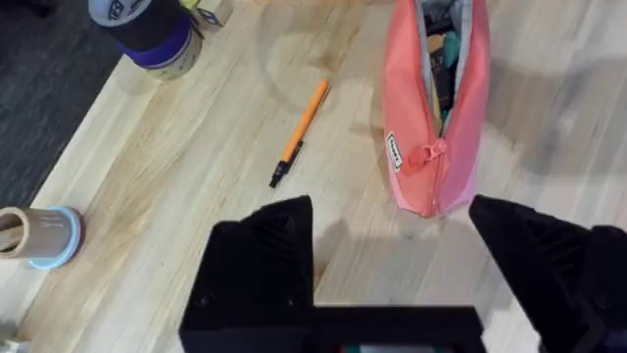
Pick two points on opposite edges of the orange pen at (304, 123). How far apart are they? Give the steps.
Actual span ≈ 14.4 cm
Endpoints: (273, 187), (326, 79)
Span in the image = sqrt((326 - 273)^2 + (187 - 79)^2) = 120 px
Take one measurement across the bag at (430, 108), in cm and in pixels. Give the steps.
Actual span ≈ 9.0 cm
Endpoints: (384, 108), (485, 108)
Span in the image = 485 - 384 = 101 px
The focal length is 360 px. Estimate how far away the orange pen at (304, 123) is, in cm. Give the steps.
Distance from the camera = focal length * actual span / span in the image = 360 * 14.4 / 120 = 43.2 cm
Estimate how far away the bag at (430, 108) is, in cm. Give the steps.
Distance from the camera = focal length * actual span / span in the image = 360 * 9.0 / 101 = 32.1 cm
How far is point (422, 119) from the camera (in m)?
0.307
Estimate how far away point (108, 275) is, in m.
0.435
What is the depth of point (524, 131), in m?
0.369
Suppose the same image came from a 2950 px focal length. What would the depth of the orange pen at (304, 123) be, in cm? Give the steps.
Distance from the camera = focal length * actual span / span in the image = 2950 * 14.4 / 120 = 354.0 cm
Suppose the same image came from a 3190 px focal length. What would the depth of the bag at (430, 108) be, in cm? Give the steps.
Distance from the camera = focal length * actual span / span in the image = 3190 * 9.0 / 101 = 284.3 cm
